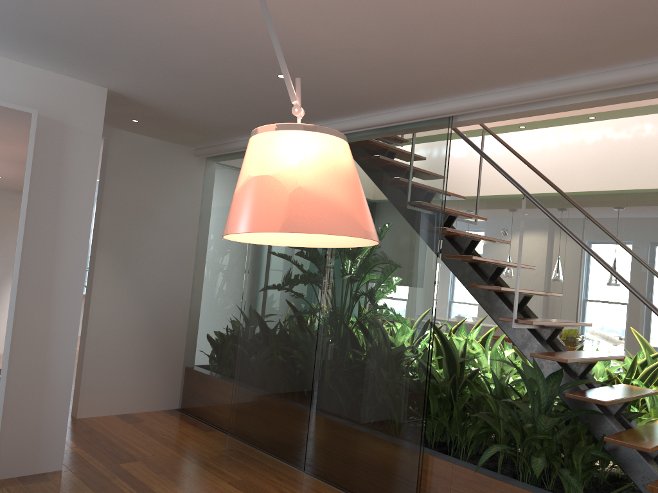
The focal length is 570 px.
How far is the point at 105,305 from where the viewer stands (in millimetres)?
4636

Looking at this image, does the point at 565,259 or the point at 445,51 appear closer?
the point at 445,51

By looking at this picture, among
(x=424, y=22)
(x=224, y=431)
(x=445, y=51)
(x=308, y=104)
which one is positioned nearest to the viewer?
(x=424, y=22)

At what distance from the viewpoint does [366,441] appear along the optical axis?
3426 millimetres

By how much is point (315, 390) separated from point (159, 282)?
6.30 feet

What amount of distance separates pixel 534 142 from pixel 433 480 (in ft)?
11.3

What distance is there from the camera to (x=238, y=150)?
186 inches

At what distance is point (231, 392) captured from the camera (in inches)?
179

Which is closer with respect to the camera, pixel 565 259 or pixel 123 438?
pixel 123 438

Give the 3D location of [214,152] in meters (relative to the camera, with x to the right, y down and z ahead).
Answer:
(-0.98, -0.81, 4.90)

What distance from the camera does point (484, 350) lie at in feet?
16.0

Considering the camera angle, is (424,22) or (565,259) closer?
(424,22)

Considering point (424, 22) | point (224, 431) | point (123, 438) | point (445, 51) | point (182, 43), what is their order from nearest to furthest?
point (424, 22) < point (445, 51) < point (182, 43) < point (123, 438) < point (224, 431)

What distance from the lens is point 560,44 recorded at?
7.61 ft

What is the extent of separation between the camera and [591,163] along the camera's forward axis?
16.2 feet

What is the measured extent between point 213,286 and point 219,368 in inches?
27.6

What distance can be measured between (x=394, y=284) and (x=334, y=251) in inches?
22.6

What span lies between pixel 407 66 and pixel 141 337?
3.34 meters

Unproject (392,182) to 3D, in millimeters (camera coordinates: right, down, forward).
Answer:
(388, -392, 3496)

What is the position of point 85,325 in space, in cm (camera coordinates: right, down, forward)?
(-196, 64, 459)

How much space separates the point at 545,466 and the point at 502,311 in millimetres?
905

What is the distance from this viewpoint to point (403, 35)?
238cm

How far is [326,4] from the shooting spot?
2173 millimetres
